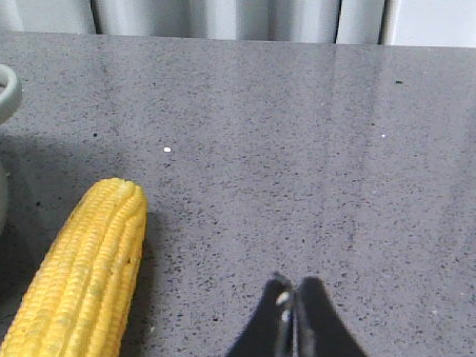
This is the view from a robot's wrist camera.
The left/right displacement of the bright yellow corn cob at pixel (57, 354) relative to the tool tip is 101 mm left.
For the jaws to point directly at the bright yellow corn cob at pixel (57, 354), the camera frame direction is down.
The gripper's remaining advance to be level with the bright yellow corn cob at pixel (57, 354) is 84 mm.
